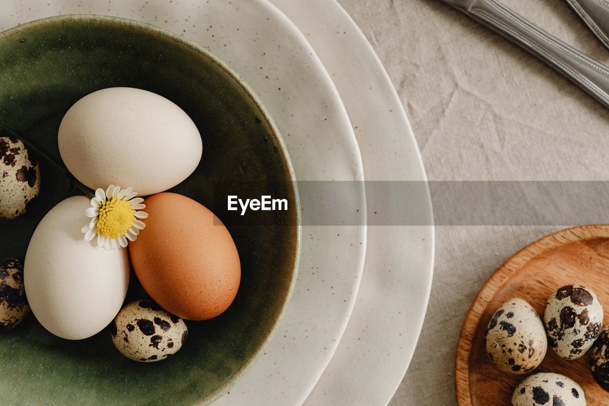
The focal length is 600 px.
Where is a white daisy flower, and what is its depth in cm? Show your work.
Position in the image: (114, 217)
Endpoints: (97, 245), (132, 188)
Span in pixels = √((132 - 97)² + (245 - 188)²) = 67 px
True span ≈ 2.7 cm
Depth = focal length × true span / span in pixels = 600 × 2.7 / 67 = 24.2 cm
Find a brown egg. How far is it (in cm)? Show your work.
Position in the image: (186, 258)
Endpoints: (154, 195), (215, 316)
Span in pixels = √((215 - 154)² + (316 - 195)²) = 136 px
True span ≈ 5.4 cm
Depth = focal length × true span / span in pixels = 600 × 5.4 / 136 = 23.8 cm
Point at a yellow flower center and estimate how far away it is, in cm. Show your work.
Position in the image: (114, 217)
Endpoints: (104, 236), (124, 201)
Span in pixels = √((124 - 104)² + (236 - 201)²) = 40 px
True span ≈ 1.6 cm
Depth = focal length × true span / span in pixels = 600 × 1.6 / 40 = 24.0 cm
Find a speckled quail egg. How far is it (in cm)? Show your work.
Position in the image: (147, 331)
Endpoints: (110, 326), (186, 338)
Span in pixels = √((186 - 110)² + (338 - 326)²) = 77 px
True span ≈ 3.1 cm
Depth = focal length × true span / span in pixels = 600 × 3.1 / 77 = 24.2 cm
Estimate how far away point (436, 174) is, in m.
0.324
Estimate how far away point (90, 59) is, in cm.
25.2
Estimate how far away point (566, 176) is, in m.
0.330
